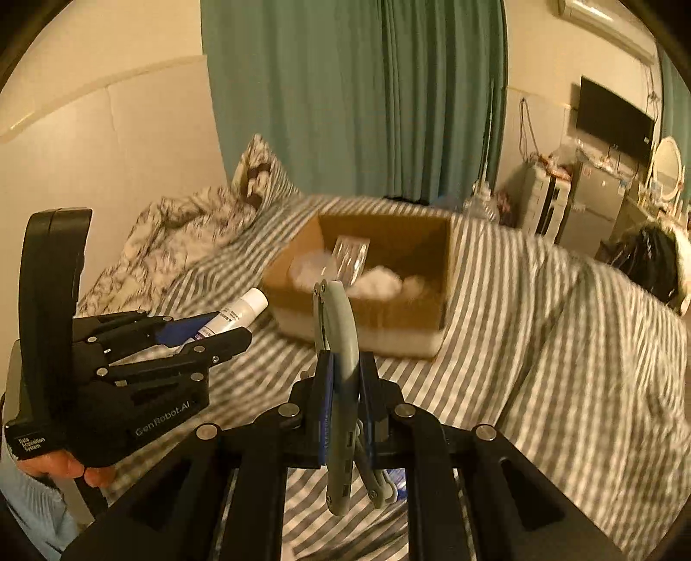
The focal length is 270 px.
**Question:** Does the spot at pixel x=245, y=414 appear closer to the camera than the spot at pixel x=545, y=178 in this picture? Reply YES or NO.
**Answer:** YES

**Question:** How far back from the lens is the spot at pixel x=326, y=148? Write numbers in words.
**Answer:** Fifty inches

**Question:** What's the spatial distance between the spot at pixel x=545, y=178 and the spot at pixel x=245, y=414? Write numbers in words.
**Answer:** Seventy-one inches

**Question:** Distance of the spot at pixel x=326, y=148 relative to the spot at pixel x=406, y=419? Write numbers in words.
**Answer:** Fifty-seven inches

**Question:** distance camera the spot at pixel x=206, y=201
Write numbers in words.
**Answer:** Twenty-two inches

**Question:** Please determine whether the spot at pixel x=182, y=272 is closer to the camera than the spot at pixel x=406, y=419. Reply YES or NO.
**Answer:** NO

